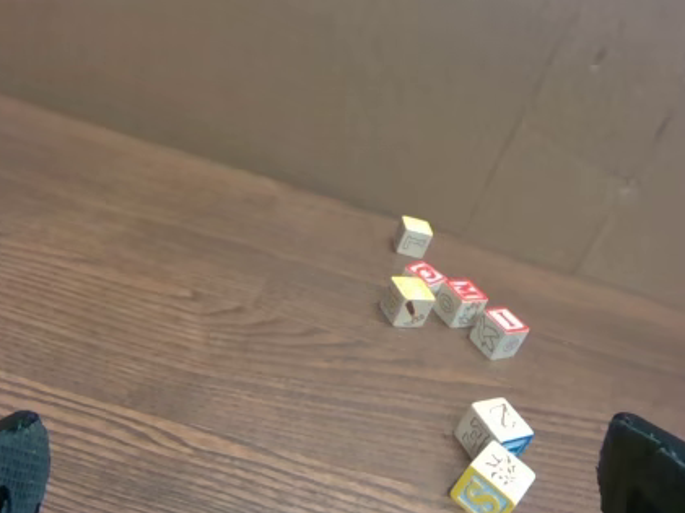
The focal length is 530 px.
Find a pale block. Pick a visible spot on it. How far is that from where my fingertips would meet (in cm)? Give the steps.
Where the fingertips would meet: at (310, 442), depth: about 9.5 cm
Pale block: at (493, 422), depth: about 32.5 cm
Ahead = object depth - fingertip depth = 32.5 - 9.5 = 23.0 cm
Right of the fingertips: about 11.0 cm
Down from the fingertips: about 6.9 cm
Distance = sqrt(ahead^2 + right^2 + down^2) = sqrt(23.0^2 + 11.0^2 + 6.9^2) = 26.4 cm
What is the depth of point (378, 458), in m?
0.31
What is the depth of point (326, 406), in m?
0.34
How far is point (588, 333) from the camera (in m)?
0.52
